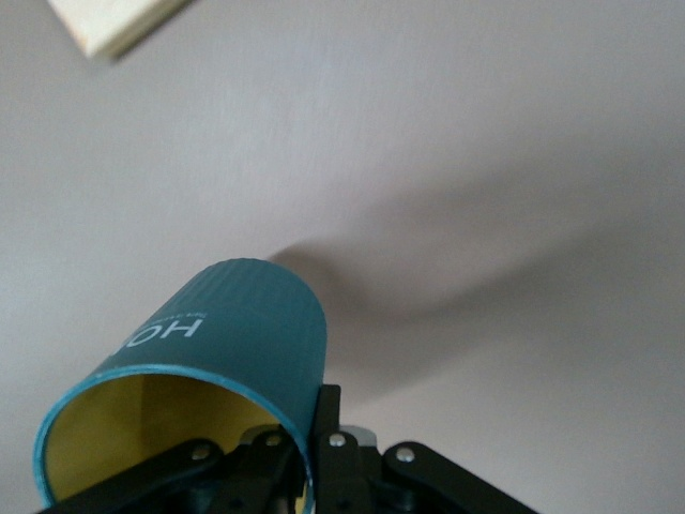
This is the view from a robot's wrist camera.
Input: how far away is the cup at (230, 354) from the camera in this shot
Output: The cup at (230, 354) sits about 11.2 centimetres away.
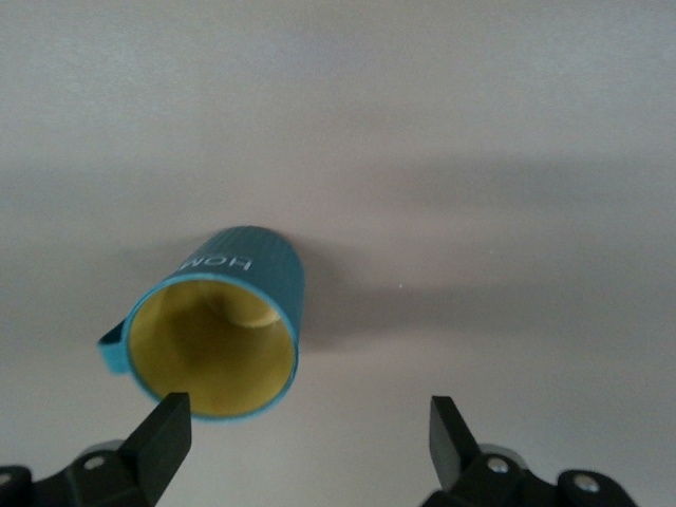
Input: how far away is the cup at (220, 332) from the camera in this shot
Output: The cup at (220, 332) sits about 27.8 centimetres away.
